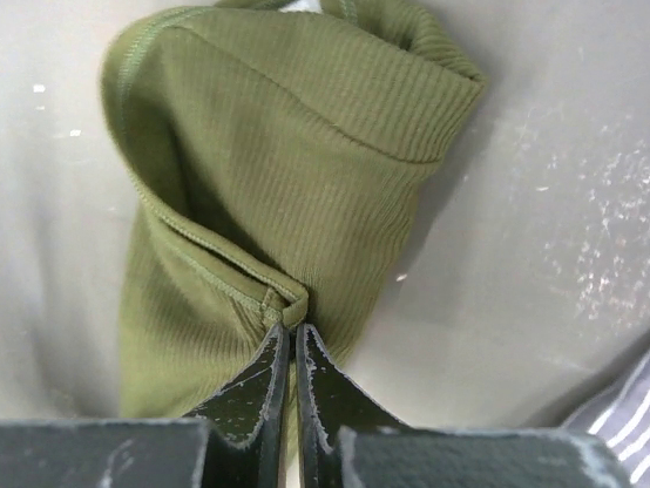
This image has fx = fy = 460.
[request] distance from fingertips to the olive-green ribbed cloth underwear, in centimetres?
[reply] 6.1
